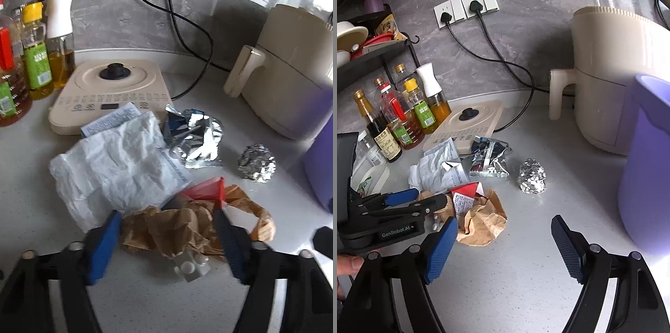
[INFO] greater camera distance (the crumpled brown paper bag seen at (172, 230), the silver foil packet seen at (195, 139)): silver foil packet
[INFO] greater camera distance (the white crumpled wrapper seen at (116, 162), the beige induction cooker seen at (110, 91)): beige induction cooker
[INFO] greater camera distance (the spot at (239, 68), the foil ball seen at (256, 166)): spot at (239, 68)
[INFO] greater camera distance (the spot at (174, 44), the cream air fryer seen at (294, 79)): spot at (174, 44)
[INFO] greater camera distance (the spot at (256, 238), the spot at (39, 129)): spot at (39, 129)
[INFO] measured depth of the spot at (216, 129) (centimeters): 19.4
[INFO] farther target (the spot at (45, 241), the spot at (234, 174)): spot at (234, 174)
